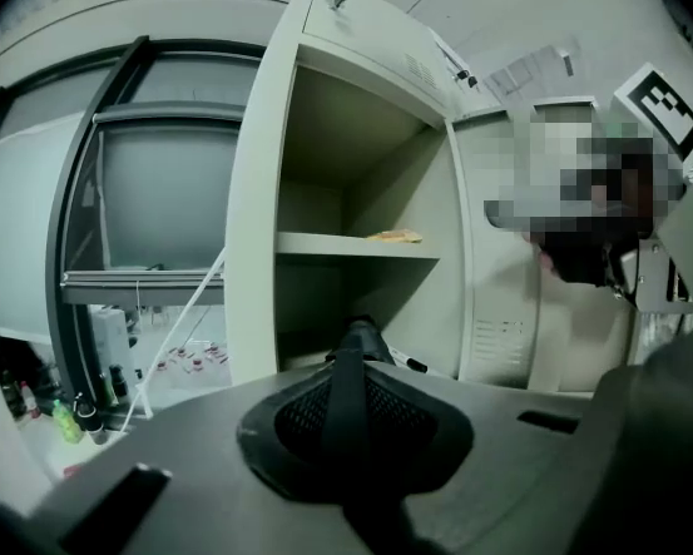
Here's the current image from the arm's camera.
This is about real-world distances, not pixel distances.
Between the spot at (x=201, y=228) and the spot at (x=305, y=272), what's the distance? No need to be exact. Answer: The distance is about 65 centimetres.
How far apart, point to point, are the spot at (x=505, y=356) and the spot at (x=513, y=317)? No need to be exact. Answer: Looks like 5 centimetres.
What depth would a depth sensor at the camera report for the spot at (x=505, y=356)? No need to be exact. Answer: Maybe 20 centimetres.
